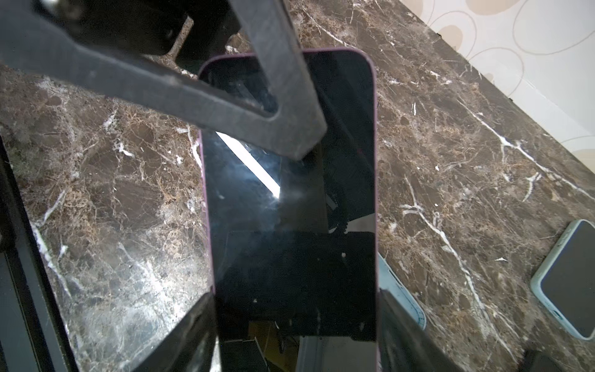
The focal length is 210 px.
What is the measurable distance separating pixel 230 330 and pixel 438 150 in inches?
14.14

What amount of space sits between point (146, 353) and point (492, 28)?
0.699 meters

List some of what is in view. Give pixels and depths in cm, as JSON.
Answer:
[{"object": "purple phone", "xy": [290, 225], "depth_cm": 8.4}]

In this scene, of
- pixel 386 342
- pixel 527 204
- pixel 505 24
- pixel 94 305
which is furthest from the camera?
pixel 505 24

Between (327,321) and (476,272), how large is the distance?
0.931ft

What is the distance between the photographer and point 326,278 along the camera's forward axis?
0.086 metres

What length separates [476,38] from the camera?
41.9 cm

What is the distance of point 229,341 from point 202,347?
1.4 centimetres

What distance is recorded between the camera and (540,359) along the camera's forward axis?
228 millimetres

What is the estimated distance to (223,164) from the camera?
0.083 meters

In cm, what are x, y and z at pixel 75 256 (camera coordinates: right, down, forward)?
(-23.4, 7.1, 21.8)

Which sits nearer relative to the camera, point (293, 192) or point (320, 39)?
point (293, 192)

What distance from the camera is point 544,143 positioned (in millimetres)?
359

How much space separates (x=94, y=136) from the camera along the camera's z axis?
0.266m

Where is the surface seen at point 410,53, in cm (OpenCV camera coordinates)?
(21.7, -23.5, 39.9)

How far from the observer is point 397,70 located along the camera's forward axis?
378mm

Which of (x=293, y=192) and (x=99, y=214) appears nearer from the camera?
(x=293, y=192)

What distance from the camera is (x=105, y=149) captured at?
0.262 metres
